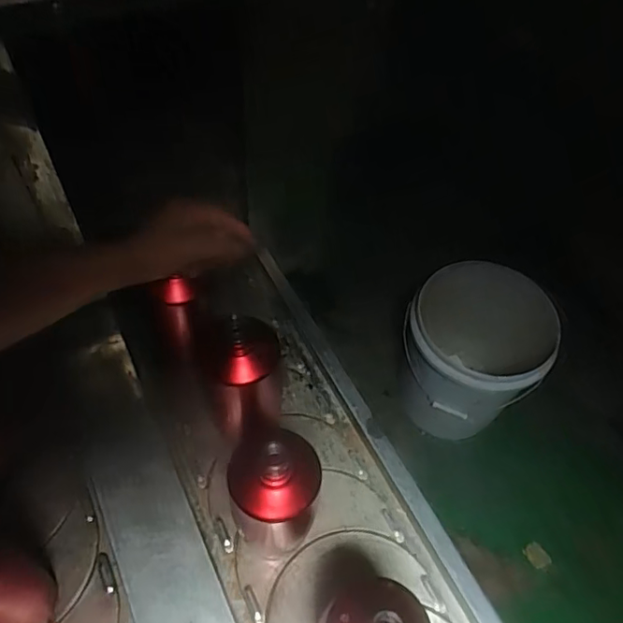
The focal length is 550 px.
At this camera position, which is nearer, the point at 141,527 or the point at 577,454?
the point at 141,527

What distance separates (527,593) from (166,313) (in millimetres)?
1023

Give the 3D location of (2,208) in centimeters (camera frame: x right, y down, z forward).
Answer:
(-30.9, -10.3, 54.9)

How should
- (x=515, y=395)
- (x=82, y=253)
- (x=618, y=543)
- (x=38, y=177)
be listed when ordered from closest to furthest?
(x=82, y=253), (x=38, y=177), (x=515, y=395), (x=618, y=543)

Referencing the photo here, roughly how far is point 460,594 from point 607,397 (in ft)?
3.28

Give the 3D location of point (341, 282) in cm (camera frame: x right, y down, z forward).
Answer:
(8.2, -7.7, 147.4)

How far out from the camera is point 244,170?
0.84 metres

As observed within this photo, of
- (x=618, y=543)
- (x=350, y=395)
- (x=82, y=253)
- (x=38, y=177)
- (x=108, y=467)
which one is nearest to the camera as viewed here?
(x=82, y=253)

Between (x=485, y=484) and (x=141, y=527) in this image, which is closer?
(x=141, y=527)

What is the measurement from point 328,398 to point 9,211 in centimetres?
41.2

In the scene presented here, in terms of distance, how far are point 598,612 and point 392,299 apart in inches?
34.04

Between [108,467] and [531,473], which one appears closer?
[108,467]

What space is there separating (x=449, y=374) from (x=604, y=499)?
1.846 feet

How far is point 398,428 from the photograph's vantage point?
4.683ft

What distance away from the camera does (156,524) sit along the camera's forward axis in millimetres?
581

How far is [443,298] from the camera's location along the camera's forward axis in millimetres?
1267

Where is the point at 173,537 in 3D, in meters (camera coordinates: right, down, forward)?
(-0.144, 0.236, 0.575)

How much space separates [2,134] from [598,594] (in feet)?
4.78

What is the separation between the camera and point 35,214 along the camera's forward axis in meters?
0.57

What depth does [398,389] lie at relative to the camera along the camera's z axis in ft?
4.75

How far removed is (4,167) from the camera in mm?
523

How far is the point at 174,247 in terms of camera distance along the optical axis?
510 millimetres

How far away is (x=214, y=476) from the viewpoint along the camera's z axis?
24.61 inches
